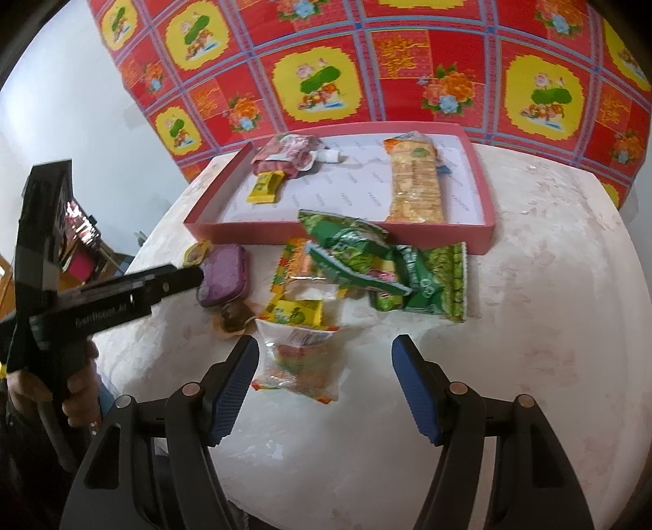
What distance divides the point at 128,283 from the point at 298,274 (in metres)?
0.114

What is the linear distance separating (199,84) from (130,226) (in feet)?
2.929

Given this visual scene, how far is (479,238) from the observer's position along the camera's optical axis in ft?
0.487

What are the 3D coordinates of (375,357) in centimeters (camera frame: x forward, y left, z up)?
(14.4, -3.0, -5.1)

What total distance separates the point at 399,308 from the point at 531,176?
0.229 meters

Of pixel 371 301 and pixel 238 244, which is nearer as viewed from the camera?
pixel 371 301

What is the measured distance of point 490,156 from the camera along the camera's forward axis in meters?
0.226

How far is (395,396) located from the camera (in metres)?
0.127

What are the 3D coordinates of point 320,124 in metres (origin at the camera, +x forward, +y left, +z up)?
(0.309, 0.009, 0.209)

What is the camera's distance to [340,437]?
121mm

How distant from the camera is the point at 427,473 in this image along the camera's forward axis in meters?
0.095

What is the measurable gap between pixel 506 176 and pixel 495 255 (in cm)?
11.7

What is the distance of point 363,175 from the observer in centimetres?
24.5

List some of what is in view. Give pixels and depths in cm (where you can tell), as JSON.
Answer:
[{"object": "clear packet", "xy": [300, 363]}, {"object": "pink pouch", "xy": [285, 157], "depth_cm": 25.0}, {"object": "round table", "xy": [550, 285]}, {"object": "pink box", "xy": [272, 233], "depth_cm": 20.1}, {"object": "small yellow bar", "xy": [267, 188], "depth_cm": 24.7}, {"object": "long cracker pack", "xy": [416, 184], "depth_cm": 18.4}]

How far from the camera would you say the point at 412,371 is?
0.280 ft

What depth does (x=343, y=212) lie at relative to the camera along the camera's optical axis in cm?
21.9

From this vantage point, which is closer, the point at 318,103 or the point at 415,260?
the point at 415,260
